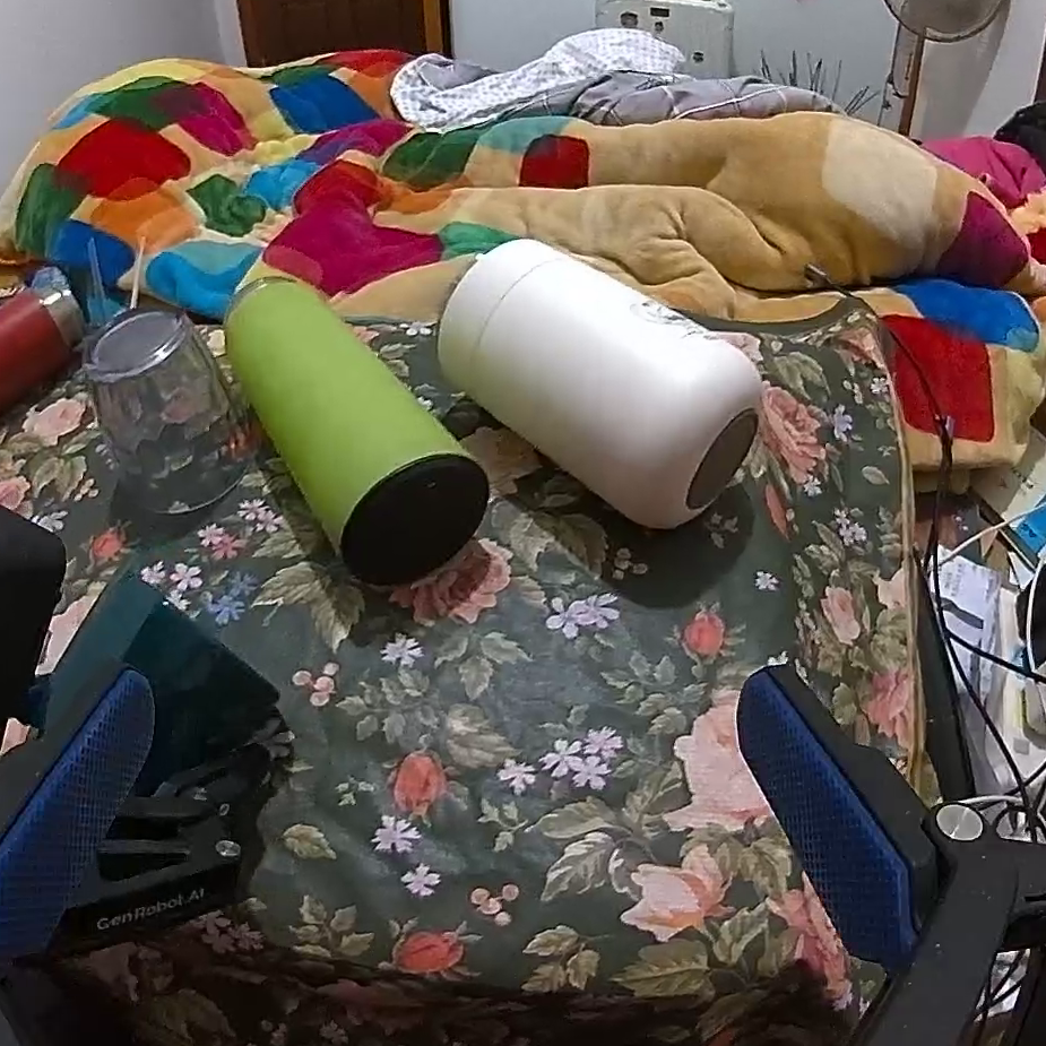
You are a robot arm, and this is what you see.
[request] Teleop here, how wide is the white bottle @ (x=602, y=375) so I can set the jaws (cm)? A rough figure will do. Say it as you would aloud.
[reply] eight centimetres
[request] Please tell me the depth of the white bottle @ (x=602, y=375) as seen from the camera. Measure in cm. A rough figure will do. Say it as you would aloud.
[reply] twenty-five centimetres
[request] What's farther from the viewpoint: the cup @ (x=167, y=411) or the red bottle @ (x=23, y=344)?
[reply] the red bottle
